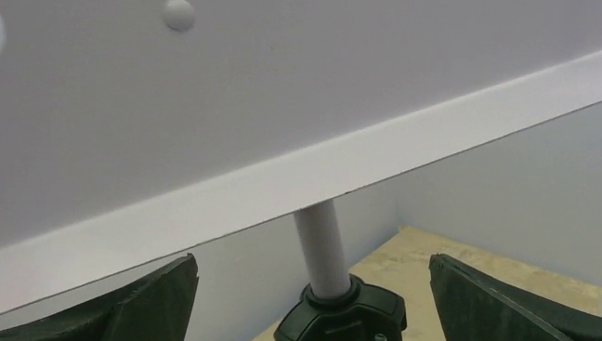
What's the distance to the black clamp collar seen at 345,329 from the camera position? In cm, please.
17.5 cm
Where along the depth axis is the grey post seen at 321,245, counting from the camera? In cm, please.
16.6 cm
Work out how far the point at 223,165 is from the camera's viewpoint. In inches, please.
5.0 in
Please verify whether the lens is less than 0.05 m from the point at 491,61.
no
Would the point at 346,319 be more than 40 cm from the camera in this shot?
no
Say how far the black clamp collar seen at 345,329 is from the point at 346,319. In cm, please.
0.4 cm
